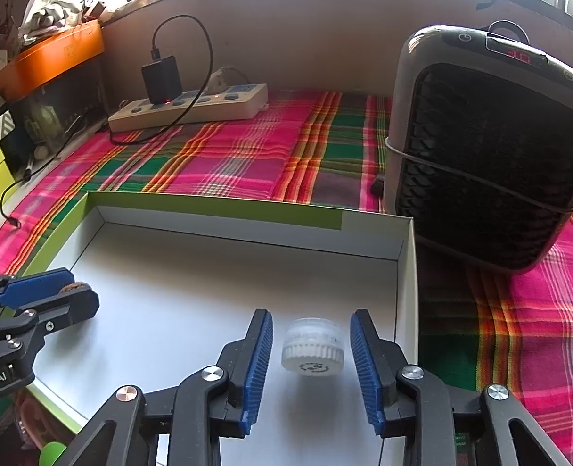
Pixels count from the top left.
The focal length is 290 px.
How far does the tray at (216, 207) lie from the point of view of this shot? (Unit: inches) 6.8
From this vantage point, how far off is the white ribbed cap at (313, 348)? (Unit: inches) 4.3
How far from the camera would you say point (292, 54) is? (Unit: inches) 14.9
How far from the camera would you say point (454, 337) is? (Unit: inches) 5.0
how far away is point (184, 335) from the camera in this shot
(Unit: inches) 5.7
